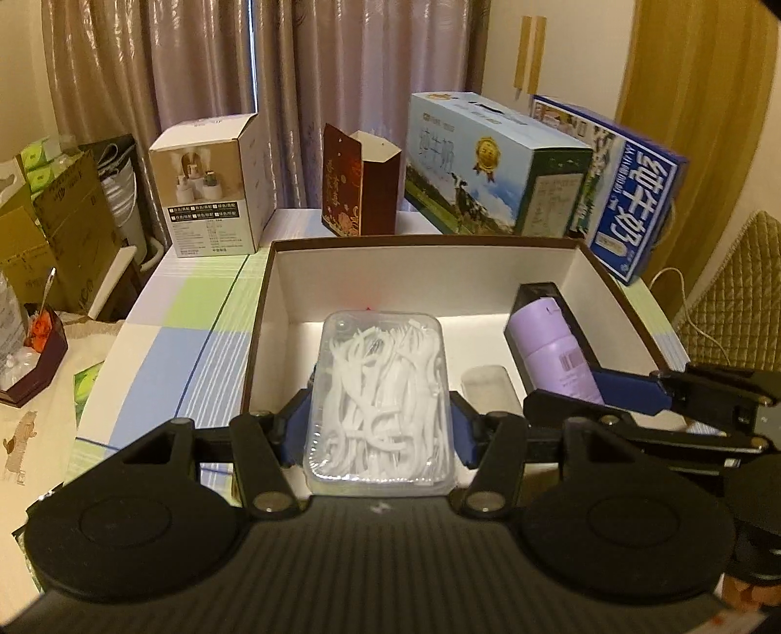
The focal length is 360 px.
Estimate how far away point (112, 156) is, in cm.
97.8
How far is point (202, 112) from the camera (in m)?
1.14
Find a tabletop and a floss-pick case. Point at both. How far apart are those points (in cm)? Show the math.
Tabletop: at (195, 321), depth ≈ 41.2 cm
Floss-pick case: at (378, 405), depth ≈ 13.1 cm
Difference across the image ≈ 23.1 cm
Depth difference = 41.2 − 13.1 = 28.1 cm
Total distance = √(difference across the image² + depth difference²) = √(23.1² + 28.1²) = 36.4 cm
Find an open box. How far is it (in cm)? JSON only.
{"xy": [612, 314], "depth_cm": 31.8}
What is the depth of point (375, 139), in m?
0.48
